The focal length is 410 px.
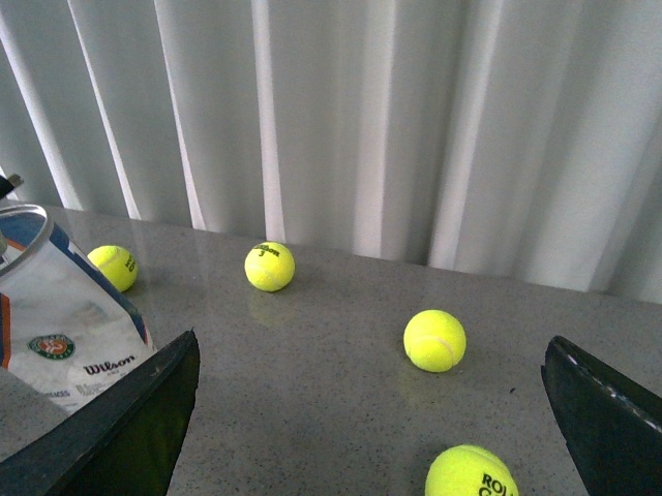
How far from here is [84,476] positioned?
0.063m

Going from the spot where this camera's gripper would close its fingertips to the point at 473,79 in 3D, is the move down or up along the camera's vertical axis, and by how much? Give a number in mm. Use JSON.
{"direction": "up", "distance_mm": 241}

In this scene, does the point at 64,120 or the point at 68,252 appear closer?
the point at 68,252

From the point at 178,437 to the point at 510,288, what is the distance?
1.968 feet

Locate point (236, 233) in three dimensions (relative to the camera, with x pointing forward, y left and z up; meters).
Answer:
(0.757, 0.175, 0.037)

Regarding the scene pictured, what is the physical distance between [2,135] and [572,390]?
0.965 m

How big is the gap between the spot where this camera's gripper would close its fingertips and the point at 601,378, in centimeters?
5.0

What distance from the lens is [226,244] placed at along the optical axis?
2.283ft

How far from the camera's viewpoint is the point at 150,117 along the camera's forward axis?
66.6 centimetres

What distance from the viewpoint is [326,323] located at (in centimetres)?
53.0

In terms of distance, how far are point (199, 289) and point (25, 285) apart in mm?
369

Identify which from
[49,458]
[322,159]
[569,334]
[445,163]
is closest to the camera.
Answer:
[49,458]

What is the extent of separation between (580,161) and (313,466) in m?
0.495

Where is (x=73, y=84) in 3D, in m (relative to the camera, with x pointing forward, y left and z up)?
(0.661, 0.417, 0.274)

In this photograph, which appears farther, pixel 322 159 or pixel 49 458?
pixel 322 159

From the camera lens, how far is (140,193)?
2.398 ft

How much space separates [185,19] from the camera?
1.799ft

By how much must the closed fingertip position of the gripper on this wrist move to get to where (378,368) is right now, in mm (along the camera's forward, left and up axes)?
(365, -45, -108)

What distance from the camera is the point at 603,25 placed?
1.533 feet

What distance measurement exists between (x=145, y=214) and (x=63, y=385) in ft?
1.804

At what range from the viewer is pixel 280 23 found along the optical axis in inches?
20.52

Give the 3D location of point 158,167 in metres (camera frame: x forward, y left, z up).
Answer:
(0.717, 0.302, 0.149)

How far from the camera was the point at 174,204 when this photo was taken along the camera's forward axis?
2.478 feet

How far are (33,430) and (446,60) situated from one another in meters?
0.625

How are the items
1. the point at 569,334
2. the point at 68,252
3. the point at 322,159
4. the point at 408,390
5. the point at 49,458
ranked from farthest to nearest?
the point at 322,159, the point at 569,334, the point at 408,390, the point at 68,252, the point at 49,458

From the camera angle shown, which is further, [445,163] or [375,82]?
[445,163]

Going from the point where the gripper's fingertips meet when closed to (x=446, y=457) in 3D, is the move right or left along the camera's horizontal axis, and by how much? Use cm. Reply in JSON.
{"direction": "right", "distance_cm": 8.2}
